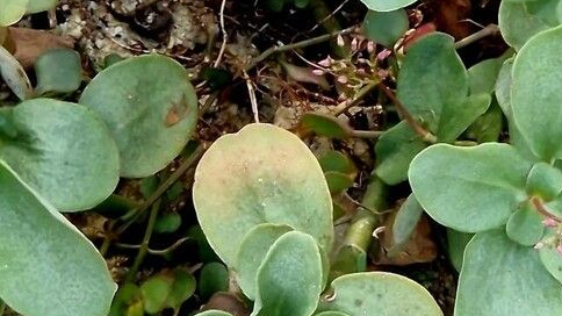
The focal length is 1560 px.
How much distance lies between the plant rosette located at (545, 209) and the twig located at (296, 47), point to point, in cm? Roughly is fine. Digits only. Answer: 12
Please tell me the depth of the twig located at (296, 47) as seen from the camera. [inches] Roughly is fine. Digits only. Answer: 18
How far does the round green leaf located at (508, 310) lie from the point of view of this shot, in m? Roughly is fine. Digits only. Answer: 0.36
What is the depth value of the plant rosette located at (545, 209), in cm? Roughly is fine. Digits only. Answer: 36
